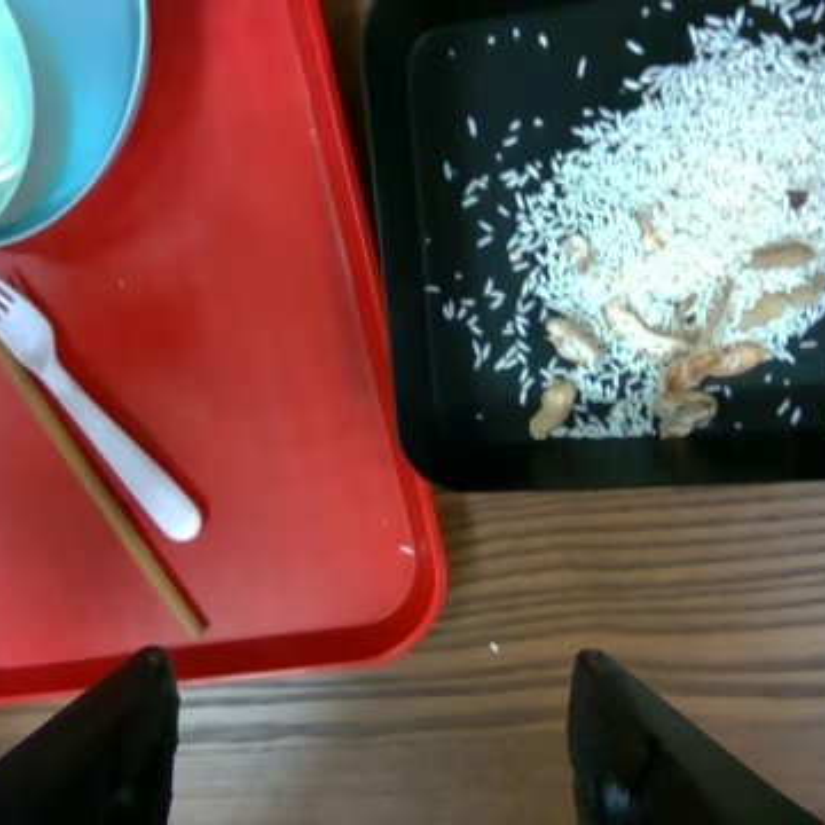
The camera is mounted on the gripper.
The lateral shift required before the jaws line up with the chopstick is 10.7 centimeters left.
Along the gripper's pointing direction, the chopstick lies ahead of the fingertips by 22.1 centimeters.
